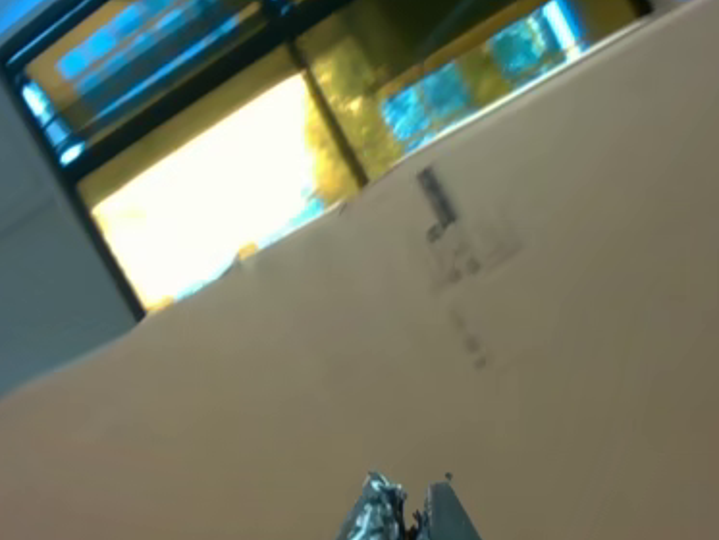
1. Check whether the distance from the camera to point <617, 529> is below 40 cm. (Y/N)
N.
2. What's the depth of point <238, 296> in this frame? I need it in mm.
800 mm.
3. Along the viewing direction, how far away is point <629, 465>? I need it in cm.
65.6 cm.
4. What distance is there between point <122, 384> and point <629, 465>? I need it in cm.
66.0 cm.
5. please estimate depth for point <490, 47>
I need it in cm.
259.8 cm.
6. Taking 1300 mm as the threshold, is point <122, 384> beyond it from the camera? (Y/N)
N.
